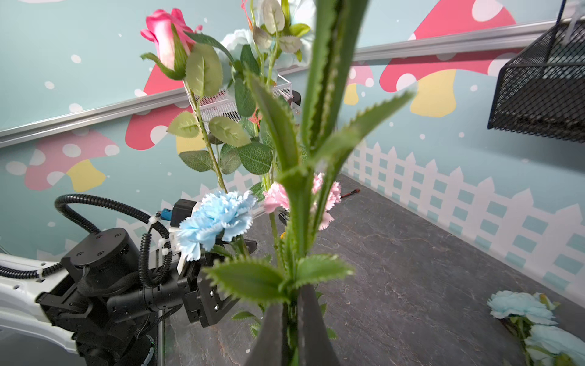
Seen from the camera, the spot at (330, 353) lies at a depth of 6 centimeters.
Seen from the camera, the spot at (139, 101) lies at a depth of 50 centimeters.
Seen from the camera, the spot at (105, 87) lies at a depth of 48 centimeters.
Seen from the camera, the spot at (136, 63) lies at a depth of 50 centimeters.
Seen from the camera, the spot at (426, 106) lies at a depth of 53 centimeters.
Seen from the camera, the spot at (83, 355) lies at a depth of 34 centimeters.
